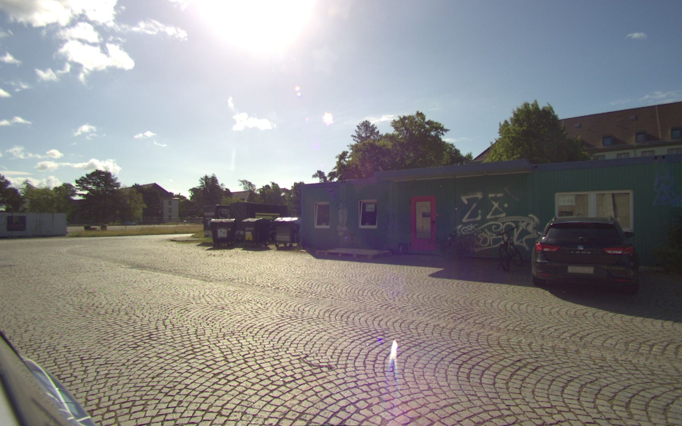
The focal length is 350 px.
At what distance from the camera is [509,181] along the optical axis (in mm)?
11523

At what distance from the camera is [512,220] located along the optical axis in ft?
37.5

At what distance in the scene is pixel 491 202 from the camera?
466 inches

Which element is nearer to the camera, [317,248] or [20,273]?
[20,273]

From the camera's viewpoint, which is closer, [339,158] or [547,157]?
[547,157]

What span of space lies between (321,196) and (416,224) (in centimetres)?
473

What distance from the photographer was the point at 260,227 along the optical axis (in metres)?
18.0

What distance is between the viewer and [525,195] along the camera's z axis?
11.2m

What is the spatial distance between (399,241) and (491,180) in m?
3.96

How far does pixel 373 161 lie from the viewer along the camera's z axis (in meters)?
38.4

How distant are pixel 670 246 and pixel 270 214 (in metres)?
18.4

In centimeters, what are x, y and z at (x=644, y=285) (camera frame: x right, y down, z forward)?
(530, 124, 610)

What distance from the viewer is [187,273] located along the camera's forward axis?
35.6ft

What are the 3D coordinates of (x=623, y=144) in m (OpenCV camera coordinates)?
(44.61, -10.13, 54.91)

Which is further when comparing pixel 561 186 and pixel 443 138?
pixel 443 138

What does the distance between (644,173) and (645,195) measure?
59 cm

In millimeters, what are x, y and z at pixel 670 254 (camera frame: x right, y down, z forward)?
(8107, 990, 8586)

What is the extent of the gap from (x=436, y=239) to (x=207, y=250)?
12056 millimetres

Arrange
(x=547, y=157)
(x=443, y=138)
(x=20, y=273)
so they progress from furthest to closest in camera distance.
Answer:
(x=443, y=138)
(x=547, y=157)
(x=20, y=273)

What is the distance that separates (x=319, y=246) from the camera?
16118mm

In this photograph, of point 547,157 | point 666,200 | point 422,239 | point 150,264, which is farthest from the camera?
point 547,157

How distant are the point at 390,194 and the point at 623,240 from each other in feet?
28.1

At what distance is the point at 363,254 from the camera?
1342 centimetres
